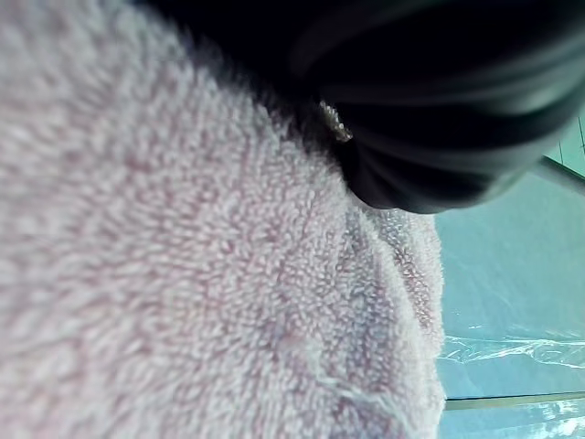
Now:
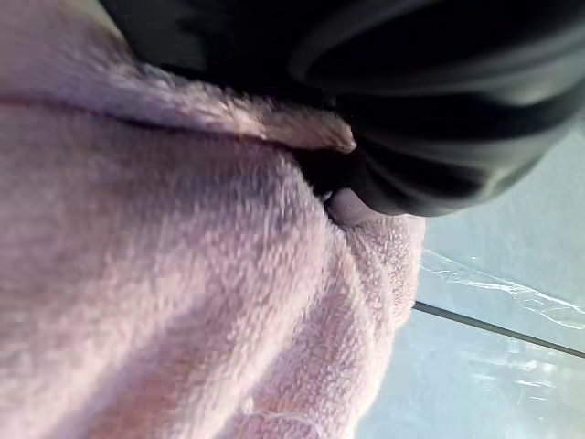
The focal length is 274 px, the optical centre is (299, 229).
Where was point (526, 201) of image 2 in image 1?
[506, 251]
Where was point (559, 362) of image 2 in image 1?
out of view
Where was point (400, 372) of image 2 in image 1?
out of view
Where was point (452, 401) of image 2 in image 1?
out of view
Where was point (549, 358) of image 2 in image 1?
[584, 409]
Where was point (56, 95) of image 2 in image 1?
out of view
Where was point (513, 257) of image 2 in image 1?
[515, 312]
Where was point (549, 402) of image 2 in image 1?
out of view
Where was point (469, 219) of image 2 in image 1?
[461, 287]
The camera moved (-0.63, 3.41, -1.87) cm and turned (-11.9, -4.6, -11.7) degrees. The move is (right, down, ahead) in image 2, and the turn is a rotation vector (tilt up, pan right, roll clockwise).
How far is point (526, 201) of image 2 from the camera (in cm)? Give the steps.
In image 1: (506, 251)
Lens distortion: small
With the camera's turn undone = (506, 251) rotated by (11.9, 4.6, 11.7) degrees = (536, 240)
Parallax in y = 240 - 201 = 39 px
Pixels from centre = 240 - 229 = 11 px
Depth = (focal length × move down - pixels from centre × move ahead) / parallax = (274 × 3.41 - 11 × (-1.87)) / 39 = (934.34 - (-20.57)) / 39 = 954.91 / 39 = 24.5 cm
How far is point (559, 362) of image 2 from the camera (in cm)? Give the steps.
In image 1: out of view, so can't triangulate
Depth ≈ 28.6 cm
